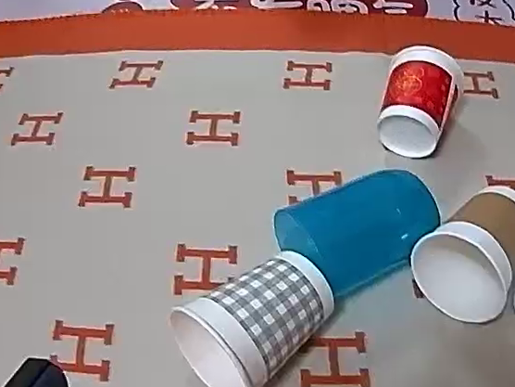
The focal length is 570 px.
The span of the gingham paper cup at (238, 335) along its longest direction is 0.103m.
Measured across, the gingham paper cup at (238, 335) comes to 0.058m.
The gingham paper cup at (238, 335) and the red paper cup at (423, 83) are 0.265m apart.
